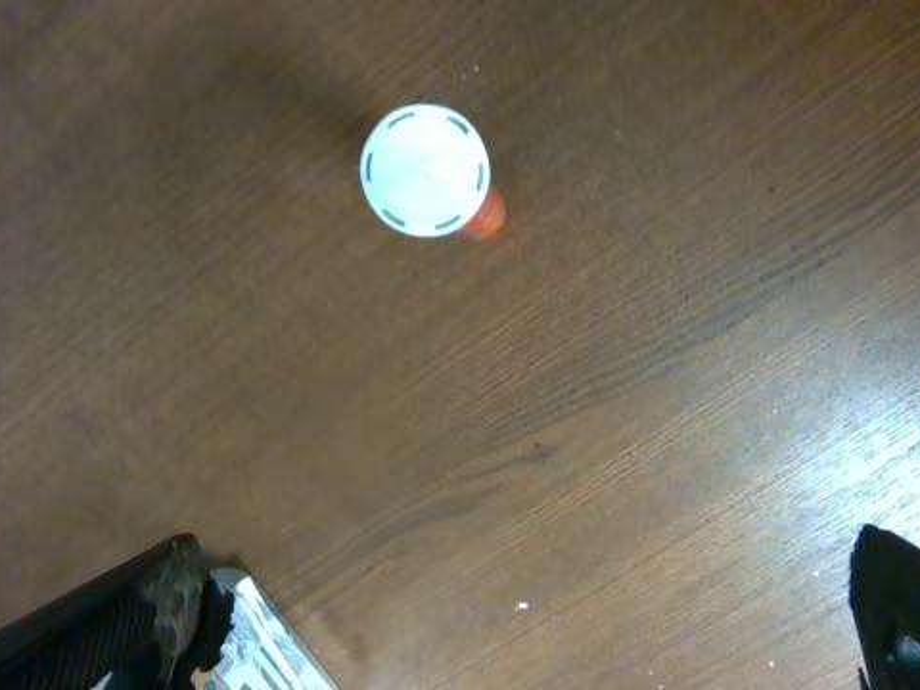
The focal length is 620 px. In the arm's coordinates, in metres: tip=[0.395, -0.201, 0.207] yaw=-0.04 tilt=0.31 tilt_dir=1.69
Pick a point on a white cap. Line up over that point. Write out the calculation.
White cap: at (424, 165)
Going straight down, the gripper lands at: (531, 361)
Error right in the image ≈ -0.027 m
Error up in the image ≈ 0.072 m
Image right, in the arm's axes = (cos(yaw), sin(yaw)) = (cos(-0.04), sin(-0.04)) = (0.999, -0.040)
Image up, in the arm's axes = (-sin(yaw), cos(yaw)) = (0.040, 0.999)
Move = error right × image right + error up × image up = -0.027 × (0.999, -0.040) + 0.072 × (0.040, 0.999) = (-0.024, 0.073) m
New position = tip + move = (0.395, -0.201) + (-0.024, 0.073) = (0.371, -0.128) m
Length of the move = √((-0.024)² + 0.073²) = 0.077 m
Lined up to begin with (within 0.02 m)? 0.077 ≥ 0.02, so no
